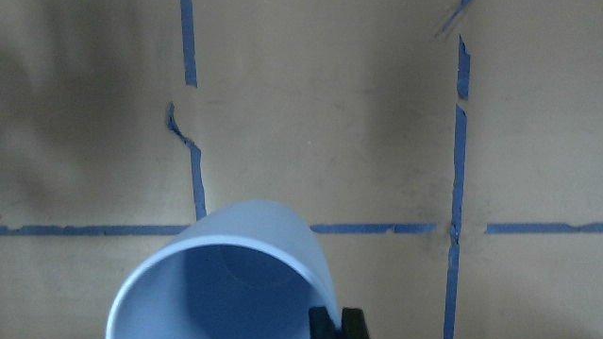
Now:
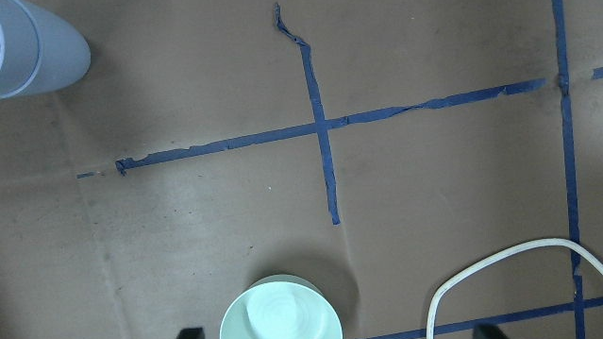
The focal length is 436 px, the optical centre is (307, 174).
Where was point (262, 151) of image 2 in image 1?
[139, 244]
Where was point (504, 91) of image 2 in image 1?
[392, 229]
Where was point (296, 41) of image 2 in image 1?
[187, 143]
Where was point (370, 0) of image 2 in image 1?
[268, 117]
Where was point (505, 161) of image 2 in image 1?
[384, 296]
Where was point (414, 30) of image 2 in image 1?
[309, 154]
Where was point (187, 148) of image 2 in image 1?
[62, 227]
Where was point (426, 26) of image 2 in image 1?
[321, 153]
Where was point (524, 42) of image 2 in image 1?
[419, 185]
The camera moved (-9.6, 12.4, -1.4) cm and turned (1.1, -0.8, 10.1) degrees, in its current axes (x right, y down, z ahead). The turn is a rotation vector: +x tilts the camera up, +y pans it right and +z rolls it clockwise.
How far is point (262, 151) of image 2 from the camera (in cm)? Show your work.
Match in image 1: (139, 244)
Lens distortion: small
Without the rotation = (139, 244) rotated by (-1.1, 0.8, -10.1) degrees = (161, 280)
Parallax in y = 280 − 151 = 129 px
Pixels from centre = 280 − 174 = 106 px
Depth = (focal length × move down − pixels from centre × move ahead) / parallax = (436 × 12.4 − 106 × (-1.4)) / 129 = (5406.4 − (-148.4)) / 129 = 5554.8 / 129 = 43.1 cm
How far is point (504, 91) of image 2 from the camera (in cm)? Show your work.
Match in image 1: (392, 229)
Lens distortion: small
Without the rotation = (392, 229) rotated by (-1.1, 0.8, -10.1) degrees = (408, 221)
Parallax in y = 221 − 91 = 130 px
Pixels from centre = 221 − 174 = 47 px
Depth = (focal length × move down − pixels from centre × move ahead) / parallax = (436 × 12.4 − 47 × (-1.4)) / 130 = (5406.4 − (-65.8)) / 130 = 5472.2 / 130 = 42.1 cm
